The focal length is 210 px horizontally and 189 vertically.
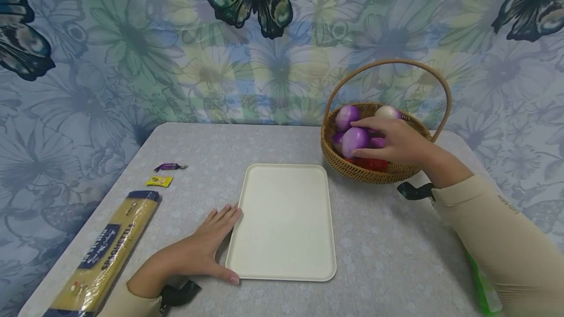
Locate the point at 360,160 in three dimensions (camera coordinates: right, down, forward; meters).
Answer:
(0.187, 0.010, 0.548)

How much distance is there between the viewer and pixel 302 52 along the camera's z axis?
1.740ft

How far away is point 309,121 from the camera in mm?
710

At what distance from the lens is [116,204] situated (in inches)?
20.12

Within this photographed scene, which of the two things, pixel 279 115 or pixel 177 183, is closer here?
pixel 177 183

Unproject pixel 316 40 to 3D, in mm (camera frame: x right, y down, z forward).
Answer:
(66, -308, 502)

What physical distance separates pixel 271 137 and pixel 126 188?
40.9 centimetres

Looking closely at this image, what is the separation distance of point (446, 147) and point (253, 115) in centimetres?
59.8

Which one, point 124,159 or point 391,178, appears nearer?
point 391,178

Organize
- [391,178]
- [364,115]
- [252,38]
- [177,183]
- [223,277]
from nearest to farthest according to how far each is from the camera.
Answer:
[223,277] → [391,178] → [252,38] → [177,183] → [364,115]

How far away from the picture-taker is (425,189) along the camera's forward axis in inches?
15.20

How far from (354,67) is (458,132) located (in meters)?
0.481

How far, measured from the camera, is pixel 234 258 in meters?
0.424

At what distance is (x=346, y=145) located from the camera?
1.436ft

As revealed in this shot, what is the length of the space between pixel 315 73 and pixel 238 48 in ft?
0.679

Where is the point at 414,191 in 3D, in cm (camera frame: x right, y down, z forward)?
(23.2, 7.1, 39.0)

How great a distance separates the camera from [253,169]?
0.572 m

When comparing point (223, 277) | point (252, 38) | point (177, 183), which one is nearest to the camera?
point (223, 277)

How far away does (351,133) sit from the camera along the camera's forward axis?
43.8 centimetres

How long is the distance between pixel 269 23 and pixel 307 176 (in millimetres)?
400

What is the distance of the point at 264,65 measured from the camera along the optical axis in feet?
1.837

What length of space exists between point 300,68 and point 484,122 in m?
0.578

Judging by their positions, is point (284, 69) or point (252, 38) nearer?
point (252, 38)
